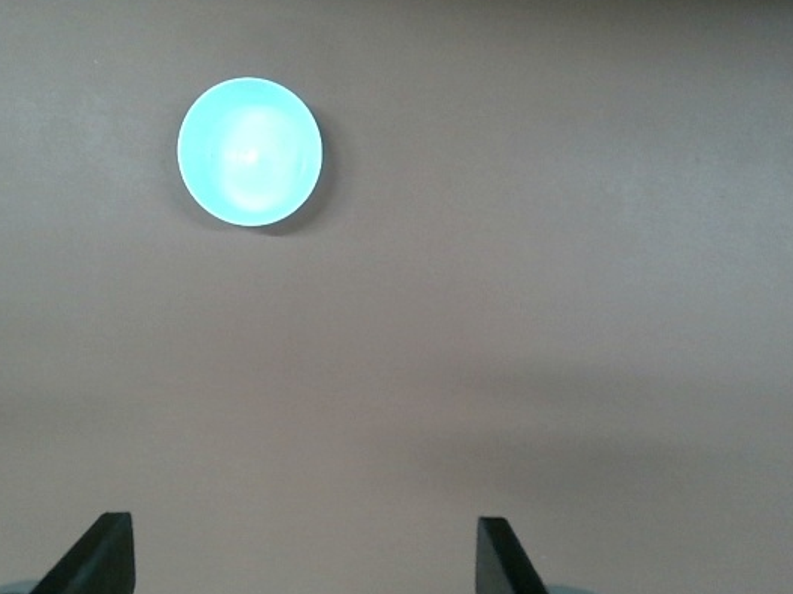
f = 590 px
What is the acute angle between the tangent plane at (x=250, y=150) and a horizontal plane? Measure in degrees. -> 4
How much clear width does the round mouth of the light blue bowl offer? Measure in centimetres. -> 11.1
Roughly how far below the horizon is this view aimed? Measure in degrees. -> 82
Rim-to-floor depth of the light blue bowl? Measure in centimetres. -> 2.8
